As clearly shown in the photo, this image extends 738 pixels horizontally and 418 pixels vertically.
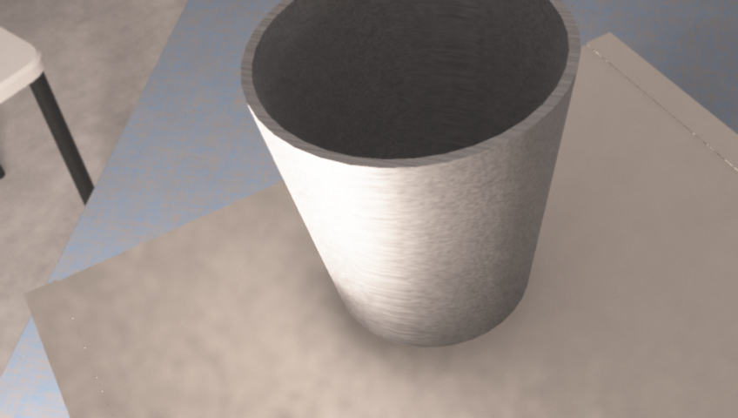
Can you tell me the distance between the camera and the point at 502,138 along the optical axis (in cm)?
24.6

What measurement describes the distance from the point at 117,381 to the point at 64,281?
0.05 m

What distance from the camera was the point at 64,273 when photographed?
94.8 cm

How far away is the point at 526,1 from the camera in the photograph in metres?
0.29

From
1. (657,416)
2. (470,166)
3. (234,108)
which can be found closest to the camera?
(470,166)

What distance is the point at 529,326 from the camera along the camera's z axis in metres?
0.32

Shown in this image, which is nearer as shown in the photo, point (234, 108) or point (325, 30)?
point (325, 30)

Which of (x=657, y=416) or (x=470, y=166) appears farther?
(x=657, y=416)

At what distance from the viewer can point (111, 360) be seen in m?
0.33

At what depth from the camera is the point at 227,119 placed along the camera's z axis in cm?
107.0

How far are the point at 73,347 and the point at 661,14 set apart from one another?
91.0cm

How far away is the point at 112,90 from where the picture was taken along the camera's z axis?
2.21m

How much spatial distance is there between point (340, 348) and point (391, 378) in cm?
2.0

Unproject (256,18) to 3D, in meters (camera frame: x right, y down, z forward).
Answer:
(-0.130, -0.219, 1.188)

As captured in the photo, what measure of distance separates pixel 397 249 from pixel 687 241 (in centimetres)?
11.4

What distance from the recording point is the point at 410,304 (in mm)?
297

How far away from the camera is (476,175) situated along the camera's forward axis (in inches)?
9.85

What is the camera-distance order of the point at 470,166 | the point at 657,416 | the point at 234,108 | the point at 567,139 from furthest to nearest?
the point at 234,108, the point at 567,139, the point at 657,416, the point at 470,166

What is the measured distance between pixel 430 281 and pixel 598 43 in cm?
16.6

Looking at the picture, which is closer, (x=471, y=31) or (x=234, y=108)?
(x=471, y=31)

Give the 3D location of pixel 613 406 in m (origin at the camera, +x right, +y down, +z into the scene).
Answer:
(0.070, 0.057, 0.296)

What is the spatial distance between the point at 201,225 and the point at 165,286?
28 millimetres

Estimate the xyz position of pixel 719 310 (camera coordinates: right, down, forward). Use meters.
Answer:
(0.107, 0.031, 0.315)
